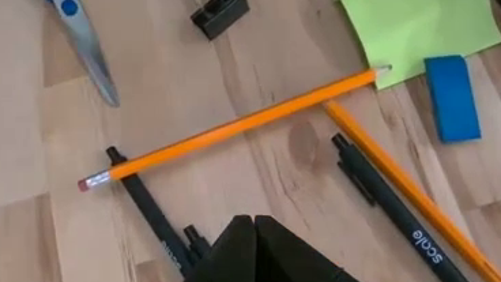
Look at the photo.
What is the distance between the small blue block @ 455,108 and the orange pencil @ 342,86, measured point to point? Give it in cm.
It's about 6.0 centimetres.
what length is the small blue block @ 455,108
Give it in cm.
Roughly 4.8 centimetres.
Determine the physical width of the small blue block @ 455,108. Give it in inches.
roughly 0.8 inches
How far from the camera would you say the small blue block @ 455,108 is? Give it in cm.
I'd say 23.6 centimetres.
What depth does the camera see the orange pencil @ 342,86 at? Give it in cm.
It's about 24.5 centimetres away.
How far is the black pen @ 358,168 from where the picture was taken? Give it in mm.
The depth is 235 millimetres.
